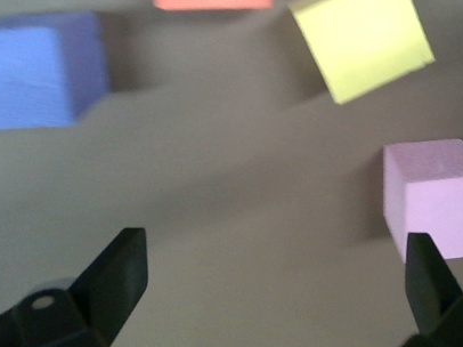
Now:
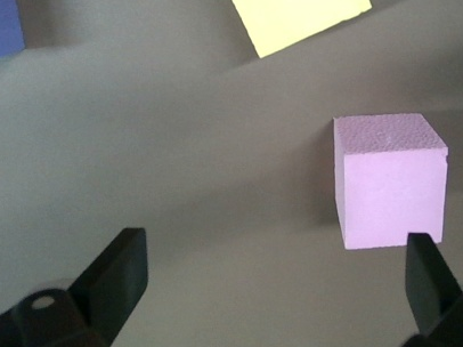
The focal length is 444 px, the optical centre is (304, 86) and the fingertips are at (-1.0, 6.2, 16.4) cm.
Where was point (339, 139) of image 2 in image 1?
[395, 166]
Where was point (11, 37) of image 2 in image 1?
[100, 83]
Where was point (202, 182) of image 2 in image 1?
[264, 202]
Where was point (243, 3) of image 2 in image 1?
[325, 59]
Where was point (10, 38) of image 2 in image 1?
[99, 85]
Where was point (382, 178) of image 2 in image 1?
[438, 202]
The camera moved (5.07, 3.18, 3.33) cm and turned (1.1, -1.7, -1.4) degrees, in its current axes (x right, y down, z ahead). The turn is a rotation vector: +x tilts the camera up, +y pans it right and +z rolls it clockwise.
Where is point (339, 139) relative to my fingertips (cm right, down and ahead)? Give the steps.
In image 1: (395, 166)
Lens distortion: small
With the camera's turn undone = (395, 166) rotated by (-1.1, 1.7, 1.4) degrees = (407, 178)
Disparity in x = 407 - 339 = 68 px
Pixels from centre = 407 - 304 = 103 px
Depth = (focal length * move right - pixels from centre * move ahead) / disparity = (444 * 5.07 - 103 * 3.33) / 68 = (2251.08 - 342.99) / 68 = 1908.09 / 68 = 28.1 cm
Right of the camera = (x - centre x) * depth / focal length = (339 - 304) * 28.1 / 444 = 2.2 cm
Down from the camera = (y - centre y) * depth / focal length = (139 - 86) * 28.1 / 444 = 3.4 cm
From the fingertips = (right, down, depth) - fingertips = (2.2, 3.4, 28.1) - (-1.0, 6.2, 16.4) = (3.2, -2.8, 11.7) cm
Would the fingertips close on that exact spot? no
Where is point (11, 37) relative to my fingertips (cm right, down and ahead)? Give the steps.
In image 1: (100, 83)
Lens distortion: small
With the camera's turn undone = (100, 83) rotated by (-1.1, 1.7, 1.4) degrees = (116, 87)
Disparity in x = 116 - 11 = 105 px
Pixels from centre = 116 - 304 = -188 px
Depth = (focal length * move right - pixels from centre * move ahead) / disparity = (444 * 5.07 - (-188) * 3.33) / 105 = (2251.08 - (-626.04)) / 105 = 2877.12 / 105 = 27.4 cm
Right of the camera ≈ -18.3 cm
Down from the camera ≈ -3.1 cm
From the fingertips = (right, down, depth) - fingertips = (-18.3, -3.1, 27.4) - (-1.0, 6.2, 16.4) = (-17.3, -9.3, 11.0) cm
Would the fingertips close on that exact spot? no
